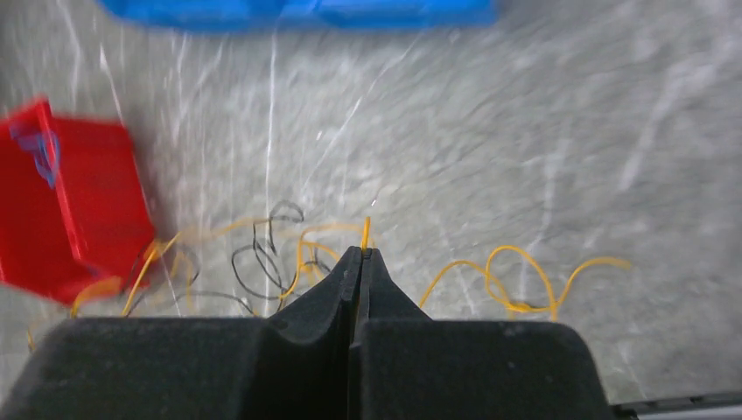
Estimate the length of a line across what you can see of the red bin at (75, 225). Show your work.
Actual size ≈ 17.3 cm
Opposite edges: (77, 119), (77, 294)
Size in pixels = 294 - 119 = 175 px
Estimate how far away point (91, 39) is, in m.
0.400
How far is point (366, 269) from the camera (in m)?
0.116
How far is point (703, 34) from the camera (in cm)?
22.6
